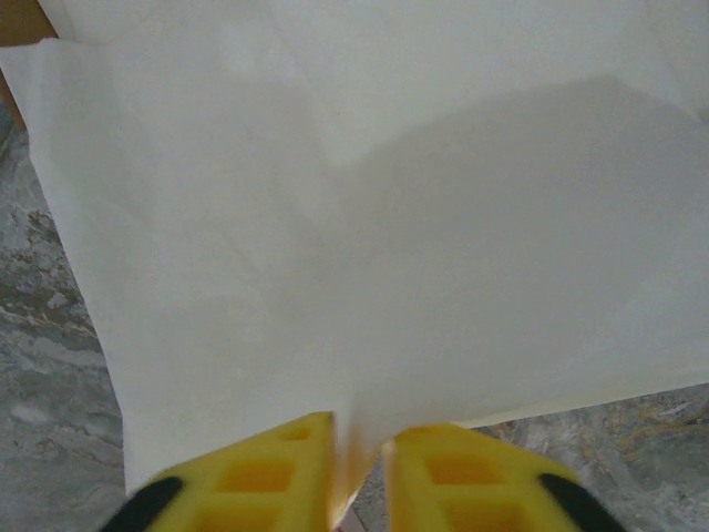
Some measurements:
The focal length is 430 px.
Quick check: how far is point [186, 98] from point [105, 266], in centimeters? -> 7 centimeters.
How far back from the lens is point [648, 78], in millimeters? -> 114 millimeters.
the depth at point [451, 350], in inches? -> 6 inches.
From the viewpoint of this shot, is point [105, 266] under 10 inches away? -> Yep.
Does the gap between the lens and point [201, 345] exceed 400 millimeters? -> Nope.
